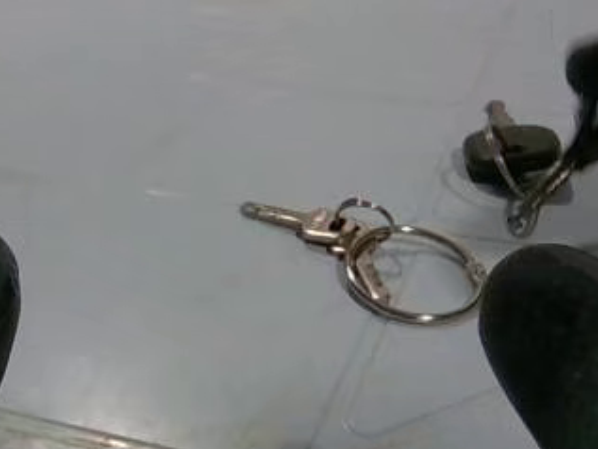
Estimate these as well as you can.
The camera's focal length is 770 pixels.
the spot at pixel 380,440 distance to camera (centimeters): 19.2
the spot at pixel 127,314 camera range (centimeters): 22.7
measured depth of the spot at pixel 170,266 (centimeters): 24.8
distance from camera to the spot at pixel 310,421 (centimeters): 19.6
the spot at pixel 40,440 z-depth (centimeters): 18.4
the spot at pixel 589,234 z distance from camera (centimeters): 27.4
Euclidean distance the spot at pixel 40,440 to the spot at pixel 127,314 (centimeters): 5.2
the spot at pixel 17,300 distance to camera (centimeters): 10.2
